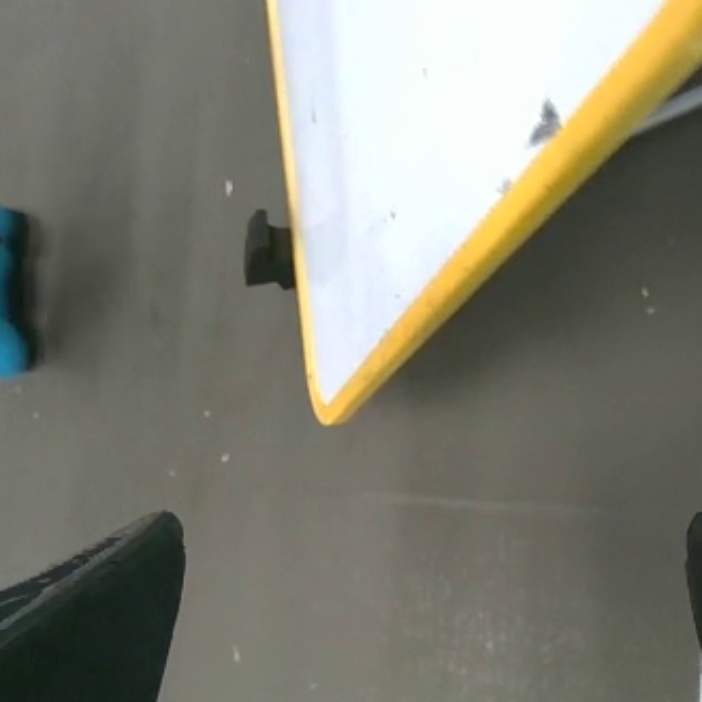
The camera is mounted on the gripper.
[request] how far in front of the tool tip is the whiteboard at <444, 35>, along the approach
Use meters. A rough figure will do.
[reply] About 0.07 meters along the axis.
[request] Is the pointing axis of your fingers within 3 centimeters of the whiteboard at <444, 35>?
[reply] no
